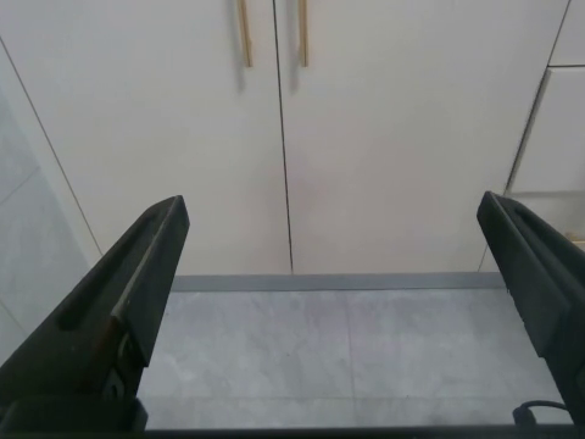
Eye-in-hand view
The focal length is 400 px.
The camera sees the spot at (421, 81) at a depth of 60.0 cm.
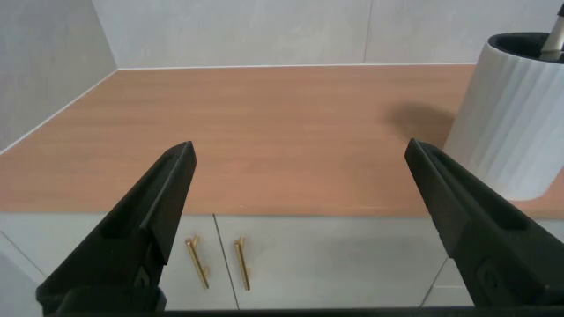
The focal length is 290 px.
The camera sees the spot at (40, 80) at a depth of 64.0 cm.
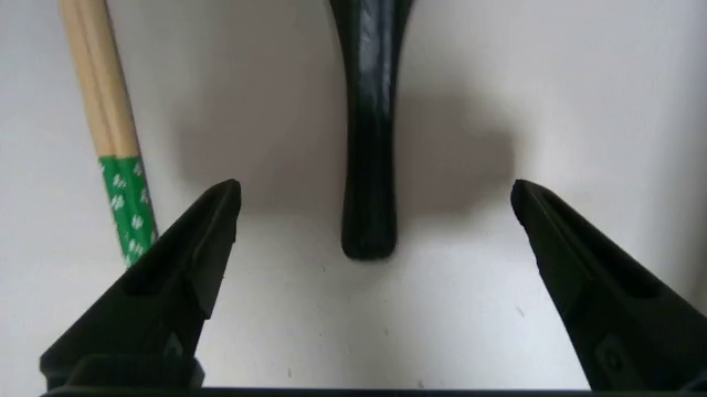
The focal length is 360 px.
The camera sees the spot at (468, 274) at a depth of 15.9 cm.
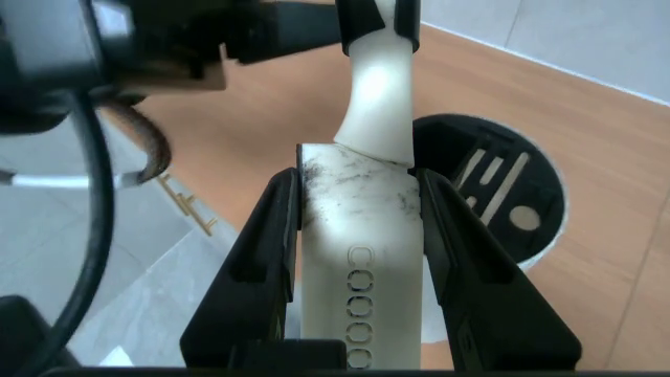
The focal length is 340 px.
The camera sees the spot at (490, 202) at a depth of 25.8 cm.
